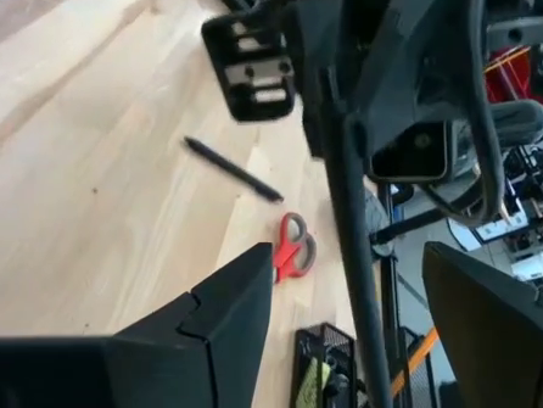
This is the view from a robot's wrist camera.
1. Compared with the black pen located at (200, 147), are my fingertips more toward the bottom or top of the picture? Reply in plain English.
The fingertips are nearer the bottom of the picture than the black pen located at (200, 147).
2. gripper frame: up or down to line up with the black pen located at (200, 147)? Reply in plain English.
In the gripper's own frame, the vertical direction toward the black pen located at (200, 147) is down.
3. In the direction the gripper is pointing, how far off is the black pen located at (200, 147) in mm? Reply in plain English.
Along where the gripper points, the separation between its tips and the black pen is 300 mm.
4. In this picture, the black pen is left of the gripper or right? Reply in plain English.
To reach the black pen, the hand has to go left.
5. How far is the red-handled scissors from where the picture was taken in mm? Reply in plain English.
The red-handled scissors lie at roughly 454 mm from the camera.
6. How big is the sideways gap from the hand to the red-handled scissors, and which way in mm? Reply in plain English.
Relative to the jaws, the side-to-side position of the red-handled scissors is 26 mm left.
